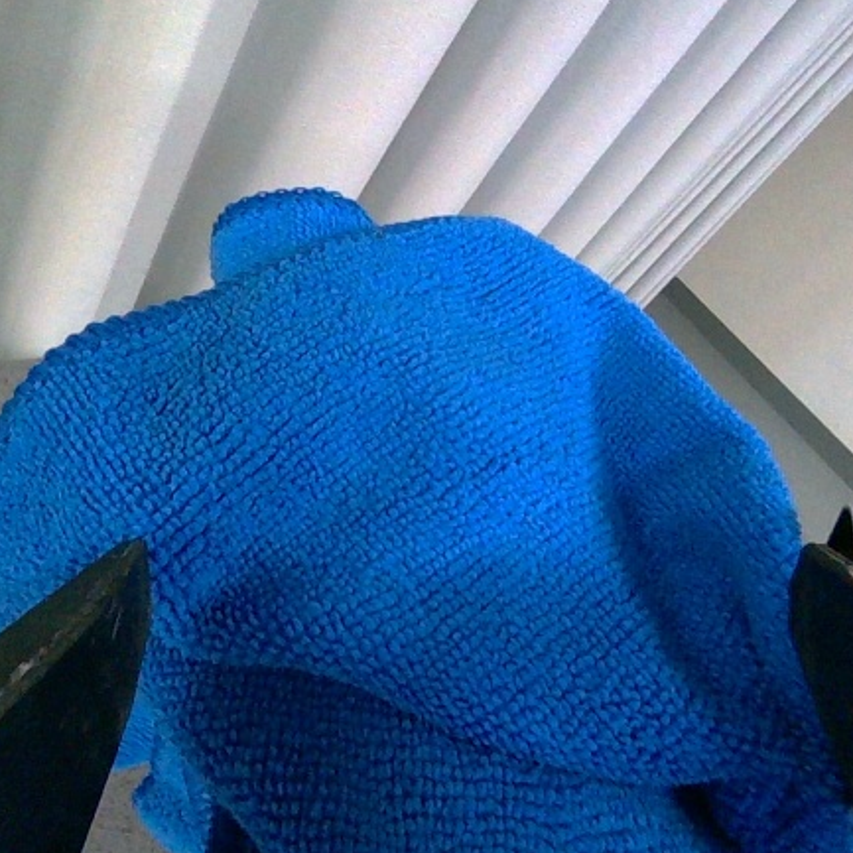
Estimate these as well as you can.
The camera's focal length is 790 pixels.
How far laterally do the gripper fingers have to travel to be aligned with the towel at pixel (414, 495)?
Left: 0.006 m
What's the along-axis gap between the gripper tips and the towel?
0.016 m
